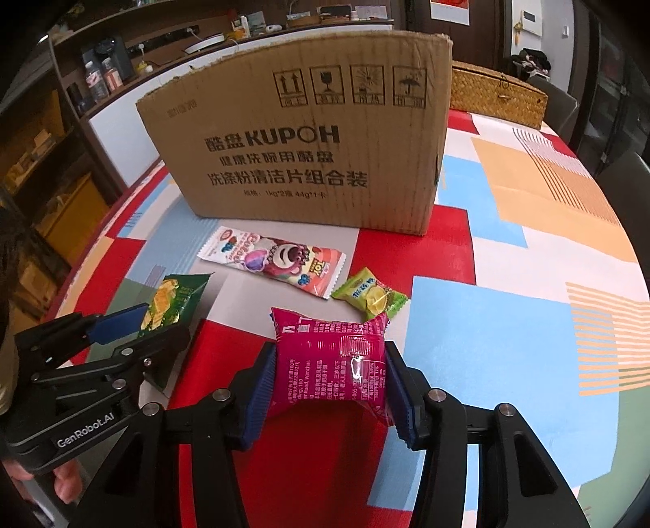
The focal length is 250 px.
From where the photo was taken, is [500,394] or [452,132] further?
[452,132]

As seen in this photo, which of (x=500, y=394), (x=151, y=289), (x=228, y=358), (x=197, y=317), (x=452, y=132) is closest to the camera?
(x=500, y=394)

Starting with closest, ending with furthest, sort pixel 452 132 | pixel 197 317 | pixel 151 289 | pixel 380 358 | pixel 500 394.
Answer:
1. pixel 380 358
2. pixel 500 394
3. pixel 197 317
4. pixel 151 289
5. pixel 452 132

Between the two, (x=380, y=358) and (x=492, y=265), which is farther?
(x=492, y=265)

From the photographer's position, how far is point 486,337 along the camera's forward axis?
0.458ft

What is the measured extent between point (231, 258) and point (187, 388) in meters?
0.11

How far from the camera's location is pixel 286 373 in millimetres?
97

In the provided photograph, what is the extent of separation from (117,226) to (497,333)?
48.4 centimetres

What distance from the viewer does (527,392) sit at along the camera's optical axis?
0.369ft

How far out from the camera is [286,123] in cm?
12.8

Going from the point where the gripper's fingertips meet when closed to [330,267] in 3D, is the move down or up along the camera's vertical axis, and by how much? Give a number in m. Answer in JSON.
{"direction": "up", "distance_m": 0.046}

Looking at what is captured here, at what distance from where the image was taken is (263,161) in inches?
6.26

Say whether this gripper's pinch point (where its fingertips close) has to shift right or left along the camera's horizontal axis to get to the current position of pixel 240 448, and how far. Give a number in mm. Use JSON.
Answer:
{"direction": "left", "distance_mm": 27}

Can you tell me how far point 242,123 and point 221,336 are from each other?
0.483 ft

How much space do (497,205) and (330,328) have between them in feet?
0.71

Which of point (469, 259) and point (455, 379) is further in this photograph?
point (469, 259)

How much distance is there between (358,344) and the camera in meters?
0.10

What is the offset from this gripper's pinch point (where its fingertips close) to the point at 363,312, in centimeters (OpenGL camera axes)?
(2.1, 1.6, -2.7)

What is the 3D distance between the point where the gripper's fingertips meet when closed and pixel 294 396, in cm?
4.0

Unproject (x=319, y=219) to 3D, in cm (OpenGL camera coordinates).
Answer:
(-0.8, 5.0, -20.2)

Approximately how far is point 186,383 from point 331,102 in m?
0.20

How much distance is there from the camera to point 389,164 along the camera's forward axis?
5.44 inches

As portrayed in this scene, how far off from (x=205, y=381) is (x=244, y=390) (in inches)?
3.84

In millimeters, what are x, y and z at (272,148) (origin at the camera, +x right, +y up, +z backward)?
(-37, 87, -148)

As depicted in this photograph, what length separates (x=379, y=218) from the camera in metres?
0.18

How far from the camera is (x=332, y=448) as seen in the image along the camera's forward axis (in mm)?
119

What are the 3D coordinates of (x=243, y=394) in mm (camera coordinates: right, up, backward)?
(-28, -38, -74)
